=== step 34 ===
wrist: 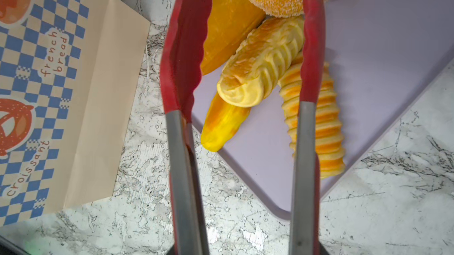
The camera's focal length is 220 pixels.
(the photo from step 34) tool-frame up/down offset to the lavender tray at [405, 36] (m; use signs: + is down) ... -0.055
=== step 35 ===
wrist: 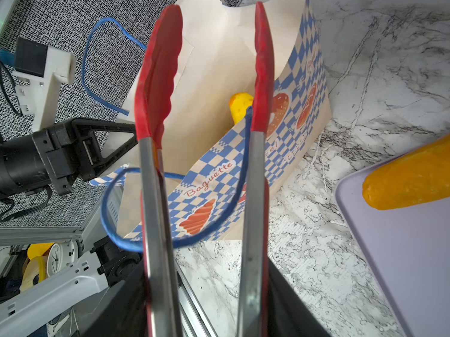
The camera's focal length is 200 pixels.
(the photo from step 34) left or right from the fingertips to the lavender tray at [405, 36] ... right
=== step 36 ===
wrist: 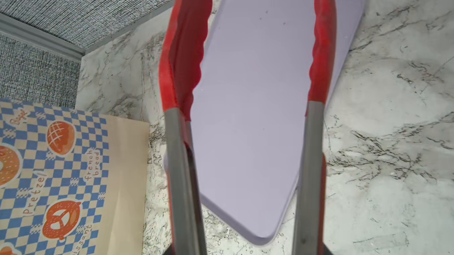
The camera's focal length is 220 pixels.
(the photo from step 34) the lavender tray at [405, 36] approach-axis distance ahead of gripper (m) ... 0.225
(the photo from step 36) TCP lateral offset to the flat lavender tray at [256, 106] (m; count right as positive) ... 0.017
